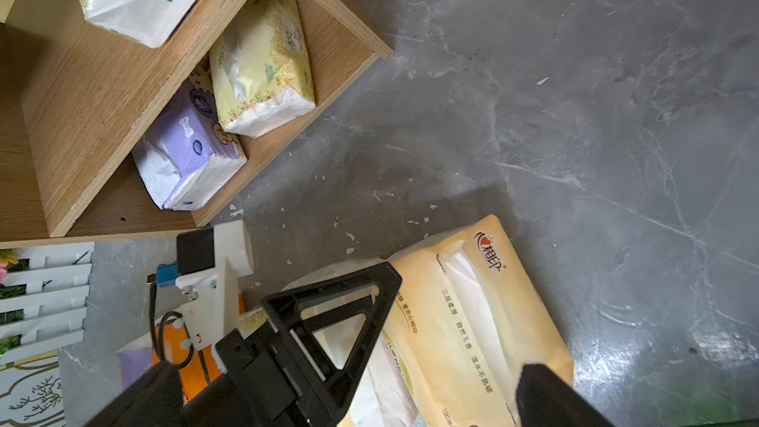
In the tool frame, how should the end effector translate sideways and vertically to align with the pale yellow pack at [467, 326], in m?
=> The gripper should go 0.087 m to the right and 0.113 m down.
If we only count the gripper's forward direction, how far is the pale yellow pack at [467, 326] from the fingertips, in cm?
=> Estimated 12.2 cm.
